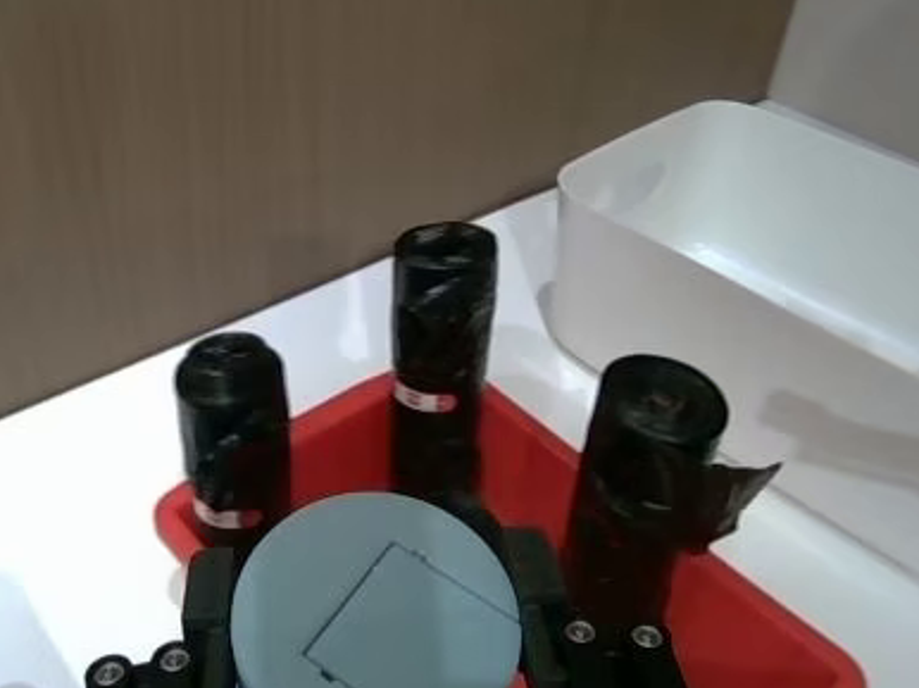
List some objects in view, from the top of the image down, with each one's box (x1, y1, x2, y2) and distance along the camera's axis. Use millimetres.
- black bottle: [393, 221, 498, 512], 401 mm
- black bottle: [174, 333, 290, 550], 350 mm
- black bottle: [562, 355, 779, 628], 335 mm

